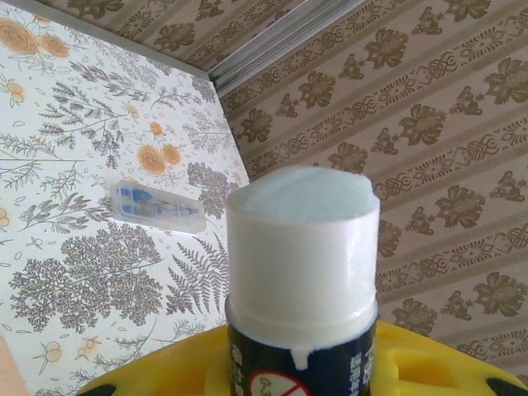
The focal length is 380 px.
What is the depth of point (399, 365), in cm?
7.1
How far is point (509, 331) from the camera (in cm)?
55.1
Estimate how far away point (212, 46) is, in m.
0.662
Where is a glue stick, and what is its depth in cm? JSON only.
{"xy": [303, 223], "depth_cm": 4.5}
